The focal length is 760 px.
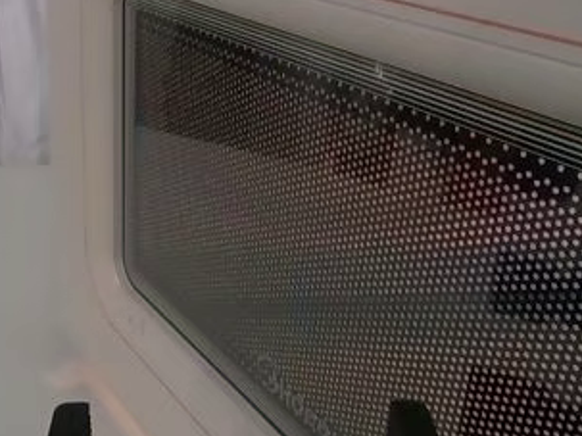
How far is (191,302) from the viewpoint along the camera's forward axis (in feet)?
0.940

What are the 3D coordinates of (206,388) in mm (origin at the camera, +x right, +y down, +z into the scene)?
(-32, 63, 285)

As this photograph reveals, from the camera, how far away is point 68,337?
1.327 feet

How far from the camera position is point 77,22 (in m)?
0.293

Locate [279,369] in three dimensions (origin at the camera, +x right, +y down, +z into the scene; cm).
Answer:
(-0.4, 4.9, 25.4)

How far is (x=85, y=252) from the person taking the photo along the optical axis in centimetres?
33.6

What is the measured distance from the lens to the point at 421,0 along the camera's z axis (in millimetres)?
176

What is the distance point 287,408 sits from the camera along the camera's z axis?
25.3cm

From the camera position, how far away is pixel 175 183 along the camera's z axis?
0.275 m

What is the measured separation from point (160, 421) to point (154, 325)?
44 millimetres

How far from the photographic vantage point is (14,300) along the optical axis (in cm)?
43.1

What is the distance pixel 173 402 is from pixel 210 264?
0.070 meters

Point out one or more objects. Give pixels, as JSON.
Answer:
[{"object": "dotted window", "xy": [440, 262]}]

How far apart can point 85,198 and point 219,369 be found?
10.0 centimetres
